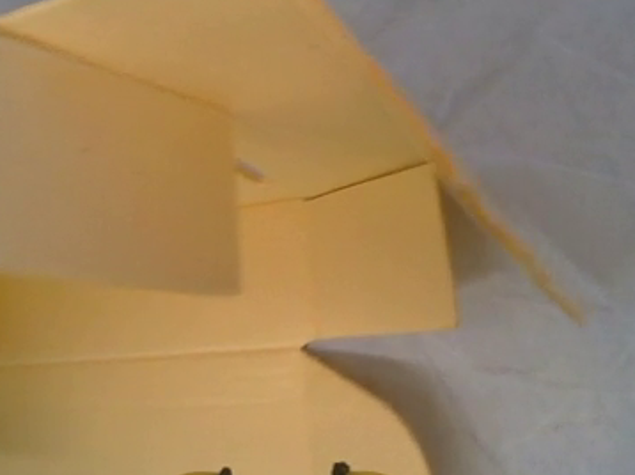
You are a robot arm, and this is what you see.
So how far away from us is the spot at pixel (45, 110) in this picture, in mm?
99 mm.

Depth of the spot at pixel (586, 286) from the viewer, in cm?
15.5 cm.

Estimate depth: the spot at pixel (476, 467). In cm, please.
16.2 cm.

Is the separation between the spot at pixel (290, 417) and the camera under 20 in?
Yep.

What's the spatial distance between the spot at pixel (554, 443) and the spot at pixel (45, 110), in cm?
12.5 cm.

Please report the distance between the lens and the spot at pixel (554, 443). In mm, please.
155 mm.

